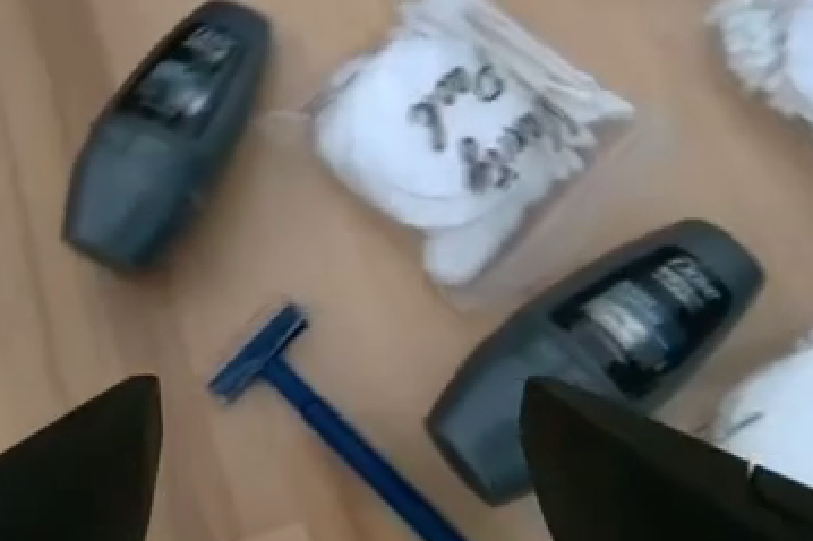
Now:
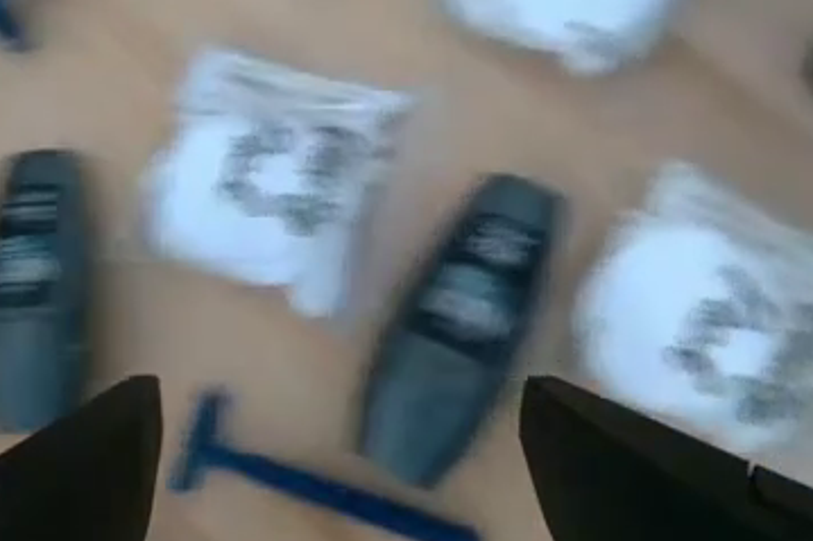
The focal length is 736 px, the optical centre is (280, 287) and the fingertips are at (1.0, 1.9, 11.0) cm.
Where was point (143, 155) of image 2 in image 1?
[342, 54]
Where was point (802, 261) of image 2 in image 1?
out of view
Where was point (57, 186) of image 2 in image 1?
[242, 40]
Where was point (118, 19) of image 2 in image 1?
out of view
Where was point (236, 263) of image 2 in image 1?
[388, 189]
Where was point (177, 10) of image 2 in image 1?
out of view
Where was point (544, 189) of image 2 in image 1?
[750, 257]
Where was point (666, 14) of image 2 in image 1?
out of view
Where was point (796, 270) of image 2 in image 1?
out of view
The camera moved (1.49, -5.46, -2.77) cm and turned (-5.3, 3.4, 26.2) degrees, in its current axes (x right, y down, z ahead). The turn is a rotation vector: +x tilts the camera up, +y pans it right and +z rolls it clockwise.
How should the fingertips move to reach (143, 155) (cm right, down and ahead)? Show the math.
Match in image 1: (342, 54)
Lens distortion: small
With the camera's turn undone = (342, 54) rotated by (5.3, -3.4, -26.2) degrees = (172, -15)
Shift in y = -15 - 155 = -170 px
Pixels from centre = -15 - 287 = -302 px
Depth = (focal length · move down - pixels from centre · move ahead) / shift = (736 · (-5.46) - (-302) · (-2.77)) / (-170) = (-4018.56 - 836.54) / (-170) = -4855.1 / (-170) = 28.6 cm
Right of the camera = (x - centre x) · depth / focal length = (143 - 280) · 28.6 / 736 = -5.3 cm
Down from the camera = (y - centre y) · depth / focal length = (155 - 287) · 28.6 / 736 = -5.1 cm
From the fingertips = (right, down, depth) - fingertips = (-5.3, -5.1, 28.6) - (1.0, 1.9, 11.0) = (-6.3, -7.0, 17.6) cm
Between the fingers? no
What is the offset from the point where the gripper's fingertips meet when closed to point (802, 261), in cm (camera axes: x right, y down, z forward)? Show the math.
Match in image 1: out of view, so can't triangulate
Depth ≈ 23.0 cm
Right of the camera ≈ 16.6 cm
Down from the camera ≈ -0.8 cm
From the fingertips = (right, down, depth) - fingertips = (16.6, -0.8, 23.0) - (1.0, 1.9, 11.0) = (15.6, -2.7, 12.0) cm
Between the fingers? no
